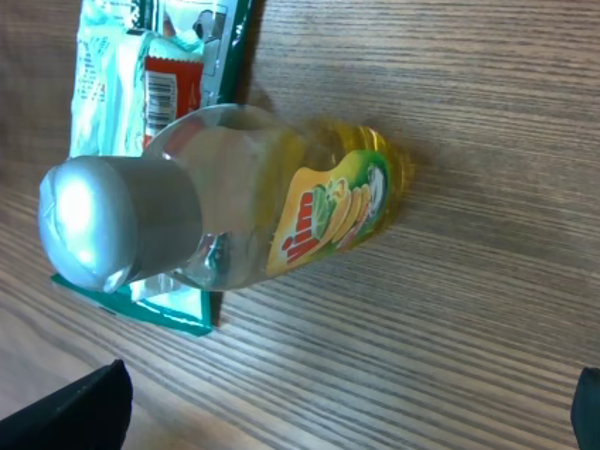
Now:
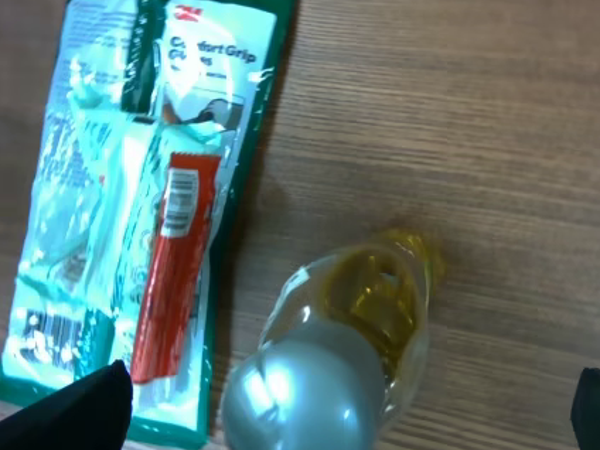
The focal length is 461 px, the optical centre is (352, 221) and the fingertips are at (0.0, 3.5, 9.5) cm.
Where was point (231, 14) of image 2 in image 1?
out of view
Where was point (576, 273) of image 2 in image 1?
[552, 172]
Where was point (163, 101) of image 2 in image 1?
[163, 17]
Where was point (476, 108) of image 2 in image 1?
out of view
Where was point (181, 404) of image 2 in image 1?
[186, 296]
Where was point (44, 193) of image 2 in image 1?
[79, 109]
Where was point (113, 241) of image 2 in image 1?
[117, 143]
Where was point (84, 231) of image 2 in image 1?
[101, 138]
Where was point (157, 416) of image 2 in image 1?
[168, 304]
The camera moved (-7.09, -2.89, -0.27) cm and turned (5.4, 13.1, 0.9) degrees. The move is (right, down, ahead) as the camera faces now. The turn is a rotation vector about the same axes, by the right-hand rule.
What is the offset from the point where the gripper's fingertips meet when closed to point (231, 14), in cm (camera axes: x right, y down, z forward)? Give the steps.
Match in image 1: out of view, so can't triangulate
Depth by eye ≈ 24.3 cm
Right of the camera = (x - centre x) * depth / focal length = (231 - 352) * 24.3 / 461 = -6.4 cm
Down from the camera = (y - centre y) * depth / focal length = (14 - 221) * 24.3 / 461 = -10.9 cm
Offset = (right, down, depth) - fingertips = (-6.4, -10.9, 24.3) - (0.0, 3.5, 9.5) = (-6.4, -14.4, 14.8) cm
Would the fingertips close on that exact spot? no
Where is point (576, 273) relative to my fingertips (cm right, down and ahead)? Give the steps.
Match in image 1: (552, 172)
Lens distortion: small
With the camera's turn undone = (552, 172) rotated by (-5.4, -13.1, -0.9) degrees = (435, 216)
Disparity in x = 435 - 576 = -141 px
Pixels from centre = 435 - 352 = 83 px
Depth = (focal length * move right - pixels from centre * move ahead) / disparity = (461 * (-7.09) - 83 * (-0.27)) / (-141) = (-3268.49 - (-22.41)) / (-141) = -3246.08 / (-141) = 23.0 cm
Right of the camera = (x - centre x) * depth / focal length = (576 - 352) * 23.0 / 461 = 11.2 cm
Down from the camera = (y - centre y) * depth / focal length = (273 - 221) * 23.0 / 461 = 2.6 cm
Offset = (right, down, depth) - fingertips = (11.2, 2.6, 23.0) - (0.0, 3.5, 9.5) = (11.2, -0.9, 13.5) cm
Would the fingertips close on that exact spot? no
